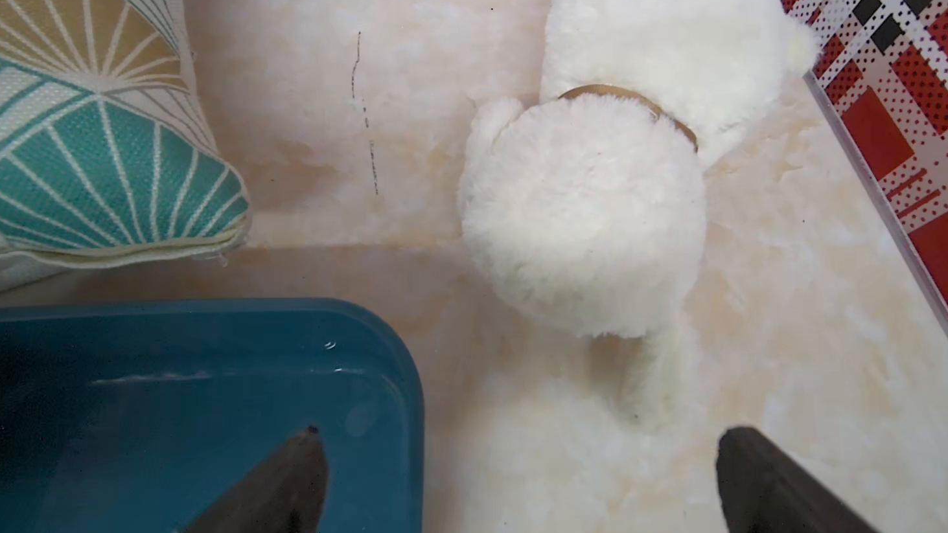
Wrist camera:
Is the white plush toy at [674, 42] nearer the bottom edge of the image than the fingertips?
no
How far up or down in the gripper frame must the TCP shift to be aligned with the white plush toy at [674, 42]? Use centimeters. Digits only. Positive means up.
6.4
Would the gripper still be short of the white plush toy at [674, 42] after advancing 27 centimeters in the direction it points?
no
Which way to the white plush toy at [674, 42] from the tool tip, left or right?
right
